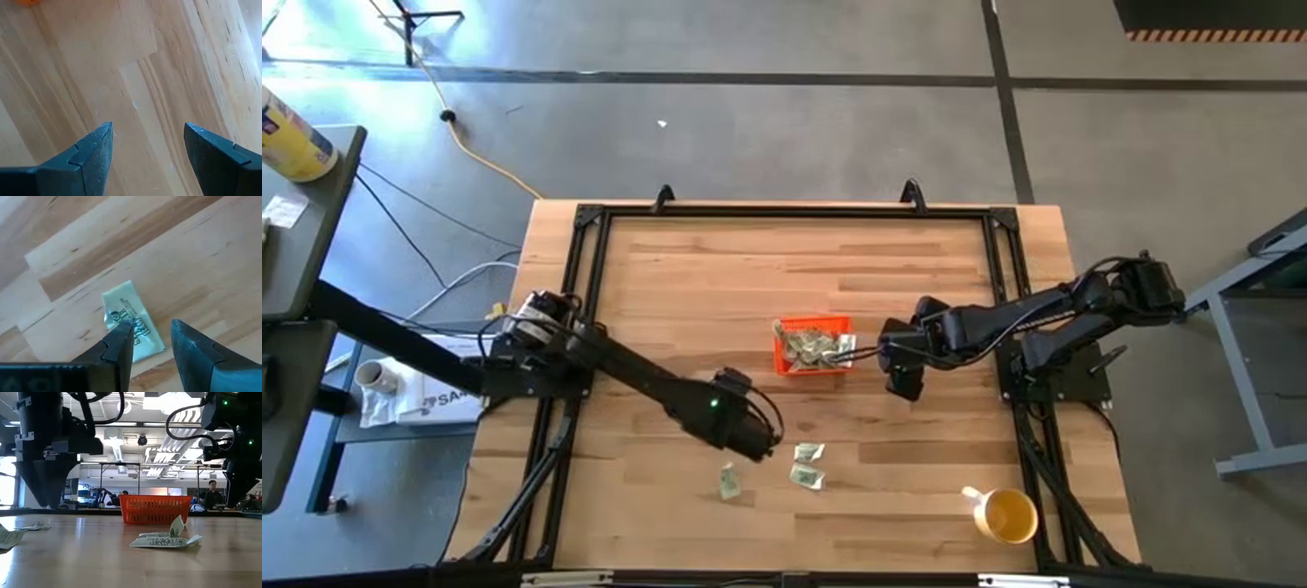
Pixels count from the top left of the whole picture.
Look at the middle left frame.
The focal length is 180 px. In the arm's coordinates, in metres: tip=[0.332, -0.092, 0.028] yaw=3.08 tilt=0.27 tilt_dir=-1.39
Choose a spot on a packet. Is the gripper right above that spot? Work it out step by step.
Packet: at (128, 315)
Going straight down, the gripper lands at: (154, 317)
Error right in the image ≈ -0.020 m
Error up in the image ≈ 0.002 m
Image right, in the arm's axes = (cos(yaw), sin(yaw)) = (cos(3.08), sin(3.08)) = (-0.998, 0.062)
Image up, in the arm's axes = (-sin(yaw), cos(yaw)) = (-0.062, -0.998)
Move = error right × image right + error up × image up = -0.020 × (-0.998, 0.062) + 0.002 × (-0.062, -0.998) = (0.020, -0.003) m
Target = tip + move = (0.332, -0.092) + (0.020, -0.003) = (0.352, -0.095) m
Length of the move = √(0.020² + (-0.003)²) = 0.02022 m
Lined up (within 0.02 m)? 0.02022 ≥ 0.02, so no
